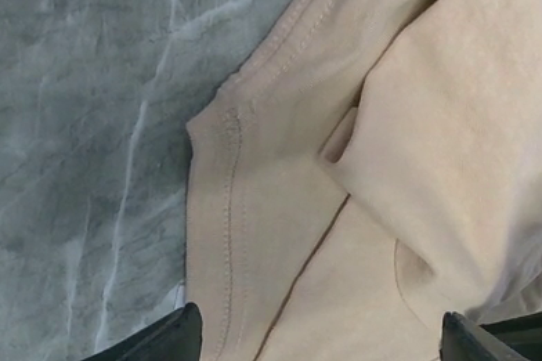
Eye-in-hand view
Input: By how much should the gripper move forward to bring its tips level with the tan cloth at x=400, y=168? Measure in m.
Output: About 0.090m
Input: Is the gripper currently to the right of the tan cloth, so that it must move left?
Output: No
